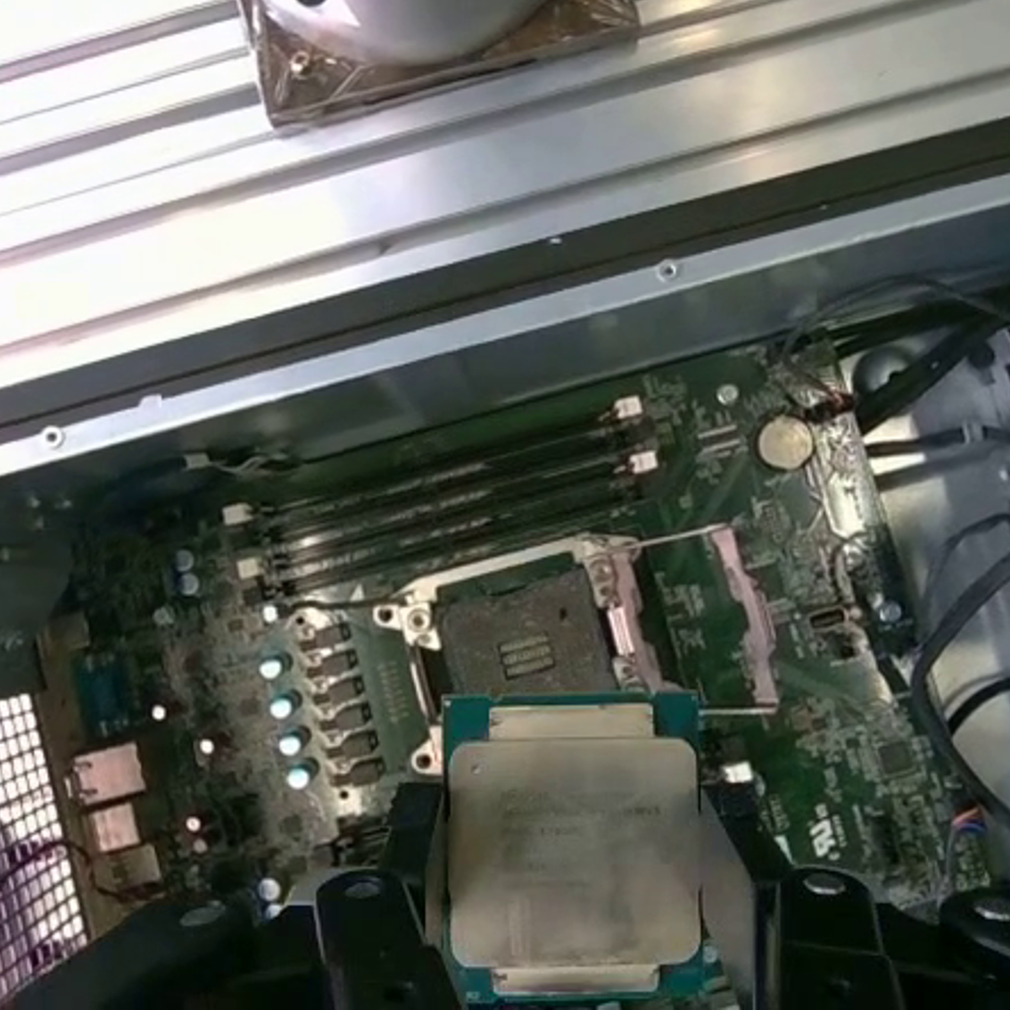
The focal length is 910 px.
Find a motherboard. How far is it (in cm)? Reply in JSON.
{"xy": [219, 685], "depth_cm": 33.7}
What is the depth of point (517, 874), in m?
0.154
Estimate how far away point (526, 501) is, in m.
0.339
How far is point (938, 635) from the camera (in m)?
0.299
